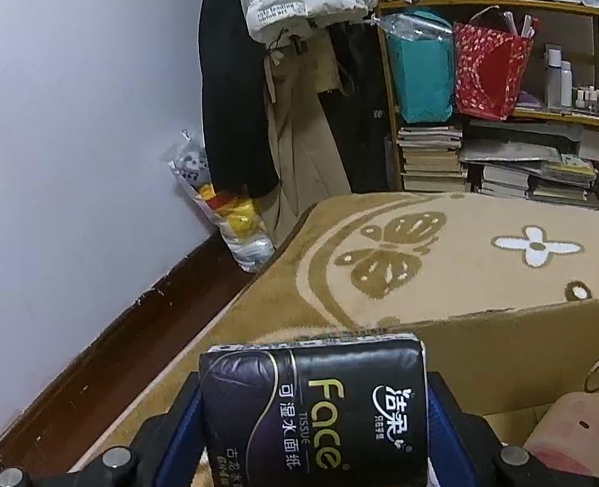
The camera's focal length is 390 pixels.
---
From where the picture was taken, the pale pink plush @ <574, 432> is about 0.17 m away.
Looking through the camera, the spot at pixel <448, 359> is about 0.21 m away.
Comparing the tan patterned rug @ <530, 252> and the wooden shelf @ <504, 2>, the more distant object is the wooden shelf.
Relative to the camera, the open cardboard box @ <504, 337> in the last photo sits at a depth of 0.20 m.
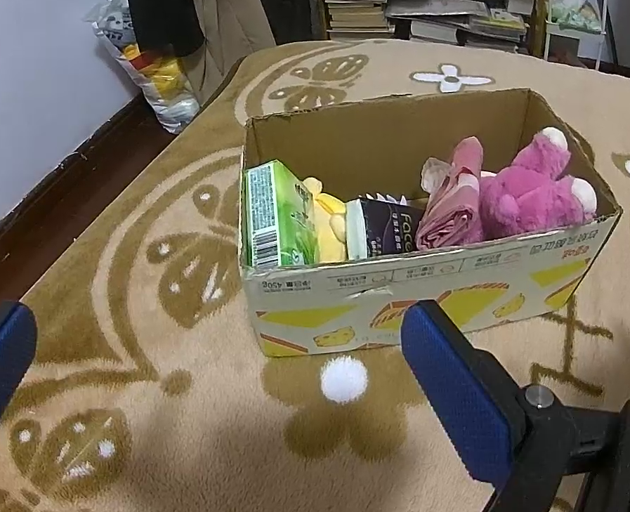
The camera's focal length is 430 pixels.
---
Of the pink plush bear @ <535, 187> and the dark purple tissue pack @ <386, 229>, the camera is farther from the dark purple tissue pack.
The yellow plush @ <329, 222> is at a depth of 0.29 m.
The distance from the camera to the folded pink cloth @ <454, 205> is 0.24 m.
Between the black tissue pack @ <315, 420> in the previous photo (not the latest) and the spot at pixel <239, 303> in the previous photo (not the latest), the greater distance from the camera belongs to the spot at pixel <239, 303> in the previous photo (not the latest).
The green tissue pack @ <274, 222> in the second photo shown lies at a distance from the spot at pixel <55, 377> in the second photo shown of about 0.23 m.
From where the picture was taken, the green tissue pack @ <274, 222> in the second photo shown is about 0.24 m away.
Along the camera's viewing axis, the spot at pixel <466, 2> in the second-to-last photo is 0.84 m out.
